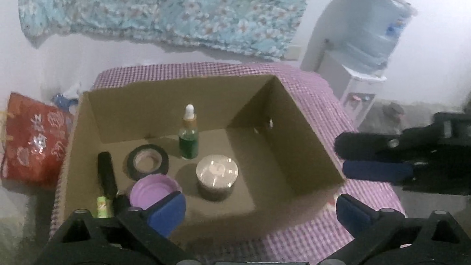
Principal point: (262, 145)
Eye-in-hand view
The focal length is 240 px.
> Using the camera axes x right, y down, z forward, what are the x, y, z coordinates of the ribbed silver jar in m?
-0.058, 0.046, 0.320
